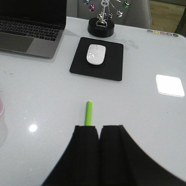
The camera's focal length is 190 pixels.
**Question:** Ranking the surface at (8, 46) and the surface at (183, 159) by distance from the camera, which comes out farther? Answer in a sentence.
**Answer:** Comparing the surface at (183, 159) and the surface at (8, 46), the more distant object is the surface at (8, 46).

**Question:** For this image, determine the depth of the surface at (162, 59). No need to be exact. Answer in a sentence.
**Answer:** In this image, the depth of the surface at (162, 59) is roughly 68 cm.

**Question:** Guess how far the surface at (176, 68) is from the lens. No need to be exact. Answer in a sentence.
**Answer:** In this image, the depth of the surface at (176, 68) is roughly 65 cm.

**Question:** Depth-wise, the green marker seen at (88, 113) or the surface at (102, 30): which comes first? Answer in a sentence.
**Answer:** Out of the green marker seen at (88, 113) and the surface at (102, 30), closest to the camera is the green marker seen at (88, 113).

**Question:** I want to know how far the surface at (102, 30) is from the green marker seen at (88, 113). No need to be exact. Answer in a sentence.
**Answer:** The Euclidean distance from the surface at (102, 30) to the green marker seen at (88, 113) measures 38 cm.

